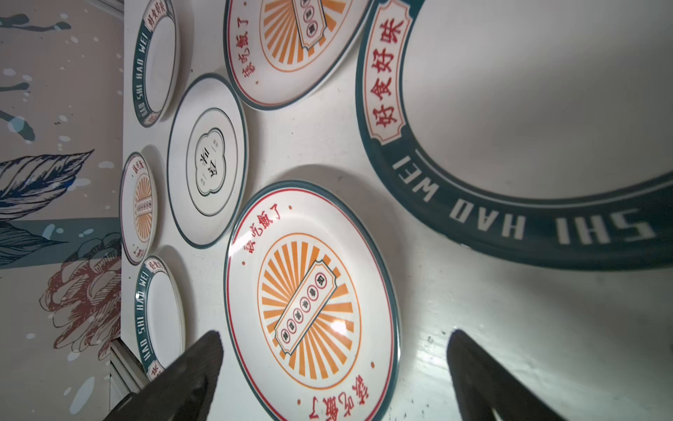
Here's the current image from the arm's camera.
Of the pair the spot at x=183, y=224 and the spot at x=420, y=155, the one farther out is the spot at x=183, y=224.
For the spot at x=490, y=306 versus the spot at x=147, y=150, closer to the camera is the spot at x=490, y=306.
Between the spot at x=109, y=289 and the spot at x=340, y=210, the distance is 26.9 inches.
